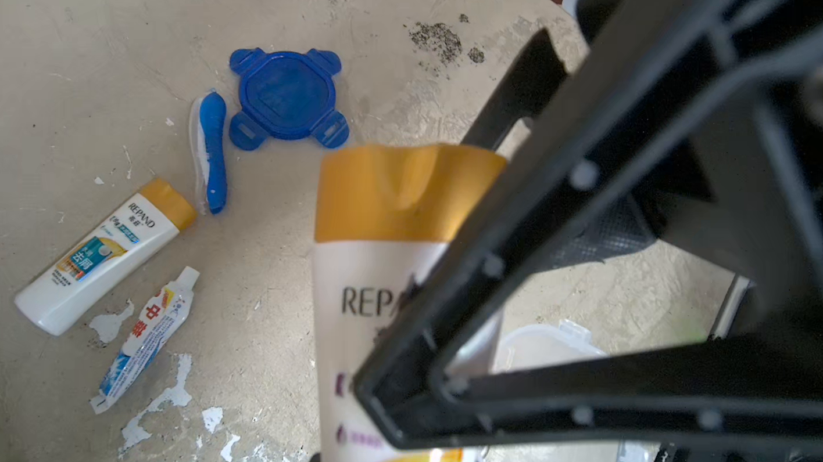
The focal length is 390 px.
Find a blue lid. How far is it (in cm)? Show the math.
Position in the image: (287, 91)
Endpoints: (239, 99), (335, 99)
Span in pixels = 335 − 239 = 96 px
Physical span ≈ 8.5 cm
Depth = focal length × physical span / span in pixels = 390 × 8.5 / 96 = 34.5 cm
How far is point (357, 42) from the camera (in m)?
0.40
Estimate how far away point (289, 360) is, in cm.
29.2
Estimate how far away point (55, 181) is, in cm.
30.6
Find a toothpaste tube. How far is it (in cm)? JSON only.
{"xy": [163, 313], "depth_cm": 27.9}
